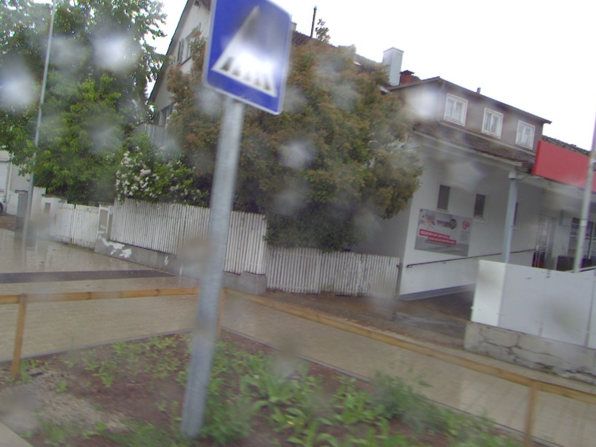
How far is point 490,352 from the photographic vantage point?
683 centimetres

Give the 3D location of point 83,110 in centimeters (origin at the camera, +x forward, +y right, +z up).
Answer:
(1601, -789, 400)

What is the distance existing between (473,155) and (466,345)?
4776 mm

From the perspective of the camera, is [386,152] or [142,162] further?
[142,162]

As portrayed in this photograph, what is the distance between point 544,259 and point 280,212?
1198 centimetres

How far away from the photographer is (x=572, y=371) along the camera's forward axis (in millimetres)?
6296

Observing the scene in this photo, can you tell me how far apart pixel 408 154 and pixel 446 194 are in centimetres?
279

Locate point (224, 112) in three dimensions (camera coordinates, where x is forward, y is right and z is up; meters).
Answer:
(3.12, -0.52, 0.74)

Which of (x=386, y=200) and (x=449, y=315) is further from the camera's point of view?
(x=449, y=315)

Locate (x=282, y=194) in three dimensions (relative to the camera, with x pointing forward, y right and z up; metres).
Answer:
(8.87, -0.32, 0.53)

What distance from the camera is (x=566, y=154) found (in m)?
9.15

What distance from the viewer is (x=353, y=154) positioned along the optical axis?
918 centimetres

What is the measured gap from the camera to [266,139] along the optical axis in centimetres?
811

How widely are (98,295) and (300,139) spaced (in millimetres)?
4354

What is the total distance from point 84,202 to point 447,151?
11.2 m

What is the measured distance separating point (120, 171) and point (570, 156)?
983 centimetres

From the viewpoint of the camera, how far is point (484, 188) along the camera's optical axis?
13.0 meters

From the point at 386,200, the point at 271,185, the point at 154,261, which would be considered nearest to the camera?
the point at 271,185

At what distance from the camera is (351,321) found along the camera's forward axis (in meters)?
8.05

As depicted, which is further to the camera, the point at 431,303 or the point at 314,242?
the point at 431,303

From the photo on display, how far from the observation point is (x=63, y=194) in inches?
672

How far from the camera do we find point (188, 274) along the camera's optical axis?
33.8 ft

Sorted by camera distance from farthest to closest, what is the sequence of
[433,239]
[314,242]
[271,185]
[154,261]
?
[433,239]
[154,261]
[314,242]
[271,185]
